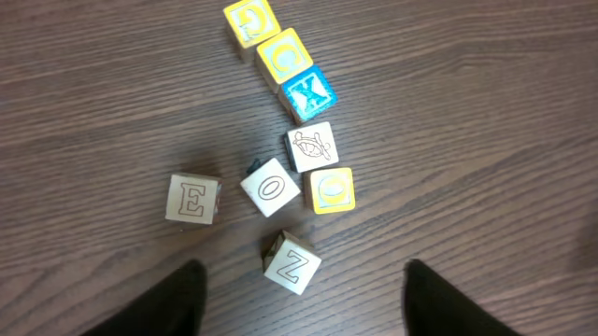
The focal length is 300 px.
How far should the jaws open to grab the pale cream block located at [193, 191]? About 3.2cm.
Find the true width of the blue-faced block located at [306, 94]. About 3.3cm.
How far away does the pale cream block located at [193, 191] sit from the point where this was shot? About 19.7cm.
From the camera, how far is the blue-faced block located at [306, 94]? About 20.6cm.
